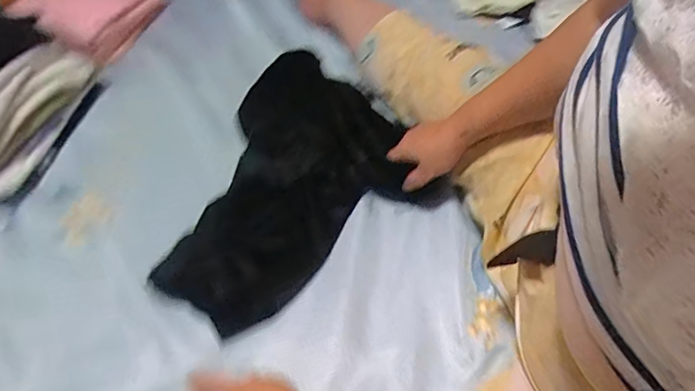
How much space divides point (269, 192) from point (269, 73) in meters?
0.20

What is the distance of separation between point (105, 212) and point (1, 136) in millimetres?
174

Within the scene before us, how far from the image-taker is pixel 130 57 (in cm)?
77.9

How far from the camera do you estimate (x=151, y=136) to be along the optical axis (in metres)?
0.95

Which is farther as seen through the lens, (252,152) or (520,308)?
(252,152)

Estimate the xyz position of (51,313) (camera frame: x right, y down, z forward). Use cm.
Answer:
(-38.3, 15.3, 61.0)

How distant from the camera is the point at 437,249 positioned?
628mm

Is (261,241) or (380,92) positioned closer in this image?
(261,241)

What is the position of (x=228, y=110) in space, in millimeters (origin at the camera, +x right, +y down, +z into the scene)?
(-287, -204, 1135)

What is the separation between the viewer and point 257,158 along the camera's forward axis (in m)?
0.71

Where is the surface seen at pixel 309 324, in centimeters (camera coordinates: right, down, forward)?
(-4.8, 16.1, 58.8)

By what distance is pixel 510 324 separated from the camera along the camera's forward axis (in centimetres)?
55.1

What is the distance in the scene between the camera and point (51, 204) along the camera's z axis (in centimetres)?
69.8

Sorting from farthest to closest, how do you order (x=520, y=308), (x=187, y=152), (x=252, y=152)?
(x=187, y=152) → (x=252, y=152) → (x=520, y=308)

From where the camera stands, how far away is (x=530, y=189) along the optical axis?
0.54 metres

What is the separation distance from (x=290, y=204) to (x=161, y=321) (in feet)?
0.73

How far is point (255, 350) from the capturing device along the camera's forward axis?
1.851 feet

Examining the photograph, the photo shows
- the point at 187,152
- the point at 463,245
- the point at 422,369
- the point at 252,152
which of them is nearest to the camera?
the point at 422,369

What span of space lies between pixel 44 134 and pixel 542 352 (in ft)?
2.41

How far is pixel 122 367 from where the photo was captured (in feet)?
1.85

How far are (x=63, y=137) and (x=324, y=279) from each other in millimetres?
493

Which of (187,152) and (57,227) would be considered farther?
(187,152)

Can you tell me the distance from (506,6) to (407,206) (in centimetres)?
48.4
